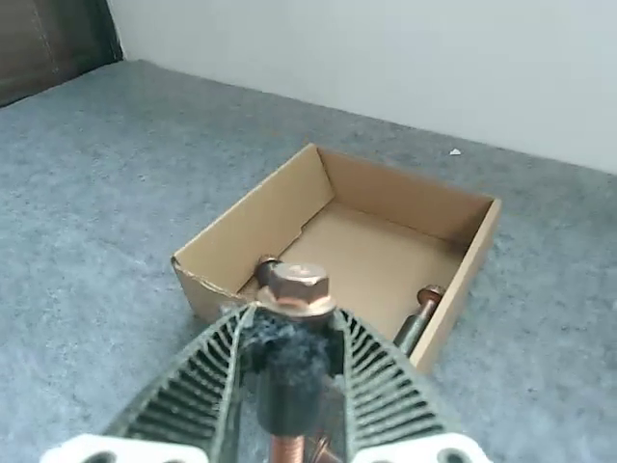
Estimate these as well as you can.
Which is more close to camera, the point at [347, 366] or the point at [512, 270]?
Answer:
The point at [347, 366]
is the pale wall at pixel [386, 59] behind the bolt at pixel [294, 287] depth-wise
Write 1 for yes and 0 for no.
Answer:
1
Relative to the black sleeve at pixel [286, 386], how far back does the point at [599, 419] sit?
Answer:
Approximately 11.7 centimetres
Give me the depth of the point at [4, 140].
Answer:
Approximately 49.6 centimetres
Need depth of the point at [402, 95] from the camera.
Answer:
Approximately 45.4 centimetres
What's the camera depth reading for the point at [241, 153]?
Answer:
Approximately 44.6 centimetres
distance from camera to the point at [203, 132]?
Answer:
Approximately 48.6 centimetres
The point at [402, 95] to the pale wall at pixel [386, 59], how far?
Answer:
Approximately 4.0 centimetres
